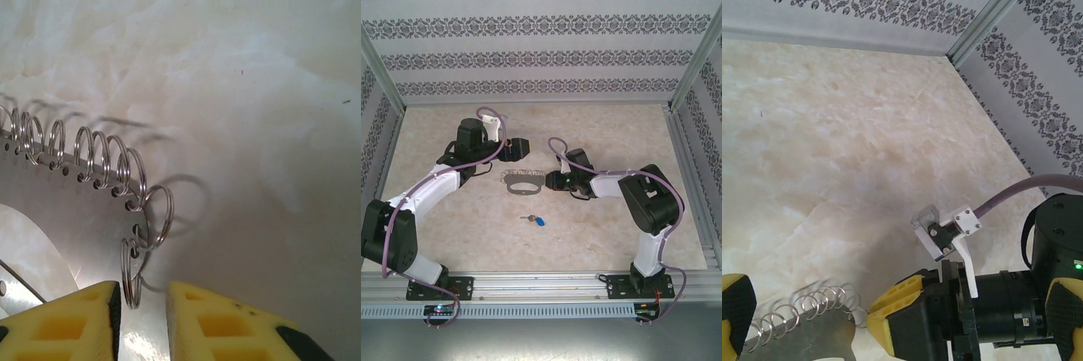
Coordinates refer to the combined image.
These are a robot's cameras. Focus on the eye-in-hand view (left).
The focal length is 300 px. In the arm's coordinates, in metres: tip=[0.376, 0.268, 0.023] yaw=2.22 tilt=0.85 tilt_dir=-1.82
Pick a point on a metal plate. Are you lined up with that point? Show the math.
Metal plate: at (74, 218)
Spot straight below the gripper: (160, 290)
Error right in the image: about -0.043 m
Error up in the image: about 0.026 m
Image right, in the arm's axes = (cos(yaw), sin(yaw)) = (cos(2.22), sin(2.22)) = (-0.605, 0.797)
Image up, in the arm's axes = (-sin(yaw), cos(yaw)) = (-0.797, -0.605)
Move = error right * image right + error up * image up = -0.043 * (-0.605, 0.797) + 0.026 * (-0.797, -0.605) = (0.005, -0.050) m
New position = tip + move = (0.376, 0.268) + (0.005, -0.050) = (0.381, 0.218) m
Length of the move = sqrt(0.005^2 + (-0.050)^2) = 0.050 m
Lined up (within 0.02 m)? 0.050 >= 0.02, so no
